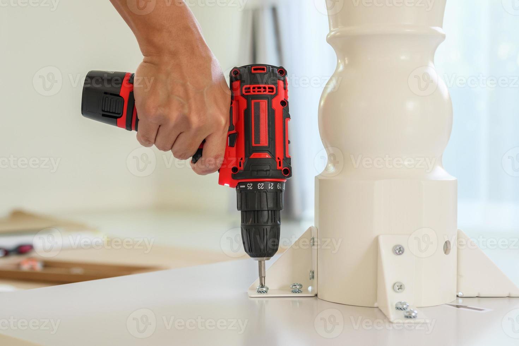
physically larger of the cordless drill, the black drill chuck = cordless drill
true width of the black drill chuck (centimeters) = 3.7
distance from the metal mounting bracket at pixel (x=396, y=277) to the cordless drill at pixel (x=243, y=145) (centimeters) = 19.2
